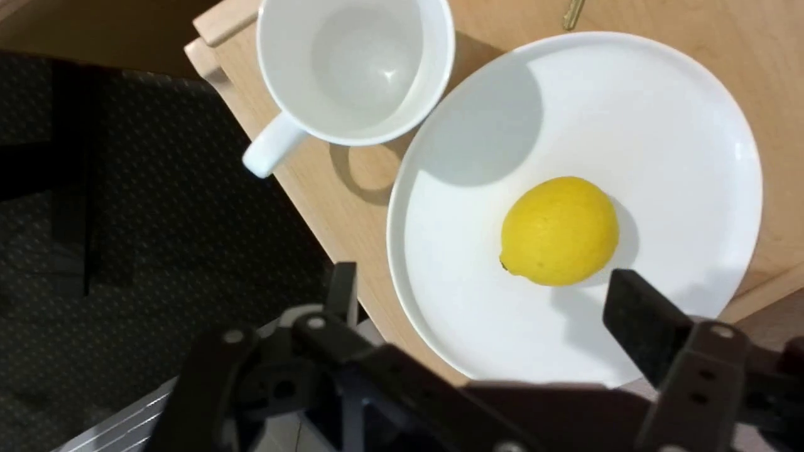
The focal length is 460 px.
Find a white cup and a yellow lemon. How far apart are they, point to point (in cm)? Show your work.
White cup: at (358, 82), depth ≈ 30.3 cm
Yellow lemon: at (558, 233), depth ≈ 27.9 cm
Gap across the image ≈ 15.8 cm
Depth gap = 30.3 - 27.9 = 2.4 cm
Total distance = sqrt(gap across the image^2 + depth gap^2) = sqrt(15.8^2 + 2.4^2) = 16.0 cm
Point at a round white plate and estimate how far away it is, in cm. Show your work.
Position in the image: (678, 157)
Edge pixels: (390, 197), (760, 218)
Size in pixels = sqrt((760 - 390)^2 + (218 - 197)^2) = 371 px
Real size ≈ 25.7 cm
Distance from the camera = focal length * real size / size in pixels = 460 * 25.7 / 371 = 31.9 cm
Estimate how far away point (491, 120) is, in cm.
31.2
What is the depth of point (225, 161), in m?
1.037
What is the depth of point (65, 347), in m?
1.129
